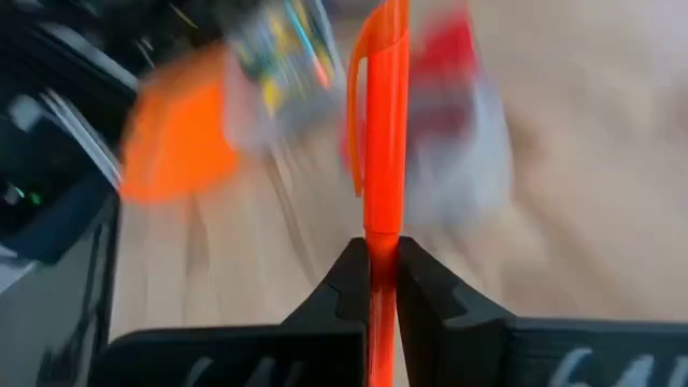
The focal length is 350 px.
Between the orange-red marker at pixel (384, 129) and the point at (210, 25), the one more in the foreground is the orange-red marker at pixel (384, 129).
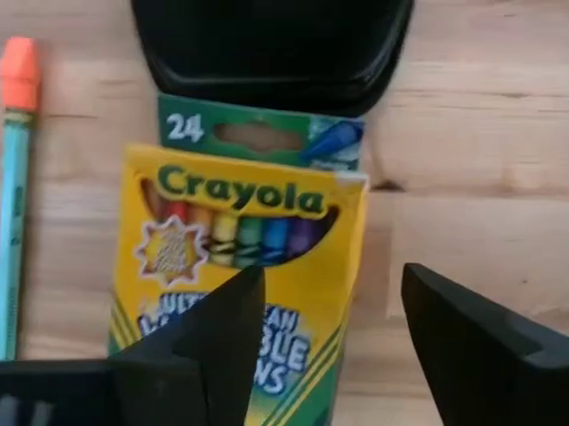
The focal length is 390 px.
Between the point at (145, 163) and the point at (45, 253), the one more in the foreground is the point at (145, 163).
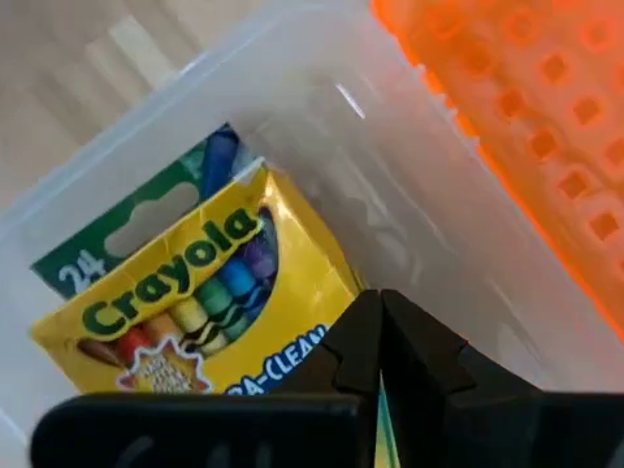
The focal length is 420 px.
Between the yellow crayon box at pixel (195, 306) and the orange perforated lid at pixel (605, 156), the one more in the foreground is the yellow crayon box.
